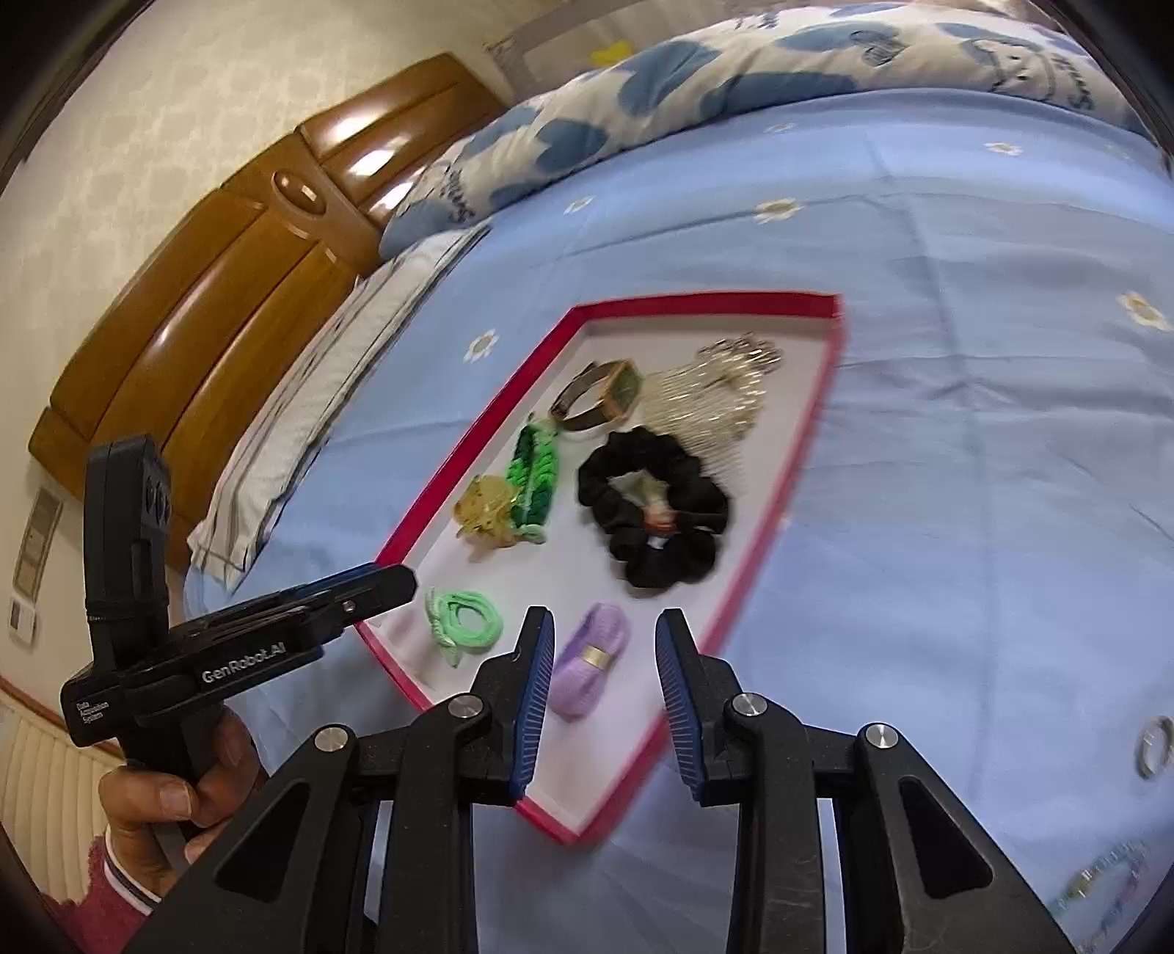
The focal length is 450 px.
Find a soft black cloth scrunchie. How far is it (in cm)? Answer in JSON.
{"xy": [687, 555], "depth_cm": 18.2}
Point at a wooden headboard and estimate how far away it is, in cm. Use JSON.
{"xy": [323, 190], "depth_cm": 79.2}
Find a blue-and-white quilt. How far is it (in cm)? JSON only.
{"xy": [532, 160], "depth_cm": 66.3}
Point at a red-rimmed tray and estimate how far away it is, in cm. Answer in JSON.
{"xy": [593, 763], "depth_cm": 16.2}
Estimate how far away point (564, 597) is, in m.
0.217
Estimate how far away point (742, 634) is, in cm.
16.6
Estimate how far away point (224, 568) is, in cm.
48.7
